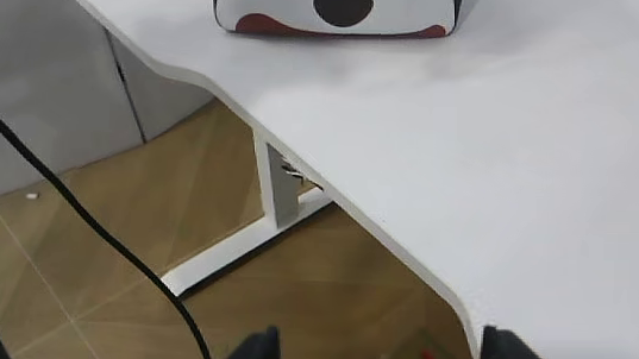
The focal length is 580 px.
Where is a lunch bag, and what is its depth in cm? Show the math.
Location: (339, 8)
Endpoints: (215, 11), (457, 11)
Span in the image = 457 - 215 = 242 px
Real span ≈ 22.9 cm
Distance = focal length · real span / span in the image = 580 · 22.9 / 242 = 54.9 cm
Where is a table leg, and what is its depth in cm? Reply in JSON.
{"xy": [276, 187], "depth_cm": 123.8}
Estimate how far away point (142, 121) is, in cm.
150.9
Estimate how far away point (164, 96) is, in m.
1.502
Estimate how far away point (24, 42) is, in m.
1.195
